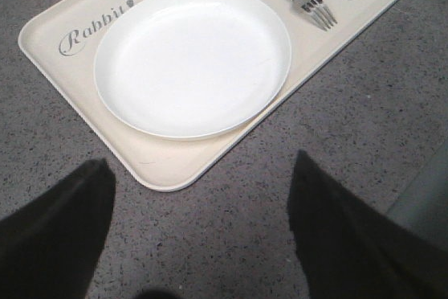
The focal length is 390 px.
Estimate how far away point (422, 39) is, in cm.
36.8
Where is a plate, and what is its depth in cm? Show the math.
Position in the image: (194, 60)
Edge pixels: (94, 63), (290, 63)
Apparent size = 290 − 94 = 196 px
True size ≈ 18.2 cm
Depth = focal length × true size / apparent size = 390 × 18.2 / 196 = 36.2 cm
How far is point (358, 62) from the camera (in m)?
0.362
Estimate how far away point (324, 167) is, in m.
0.308
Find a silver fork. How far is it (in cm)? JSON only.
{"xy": [308, 2], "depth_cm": 39.1}
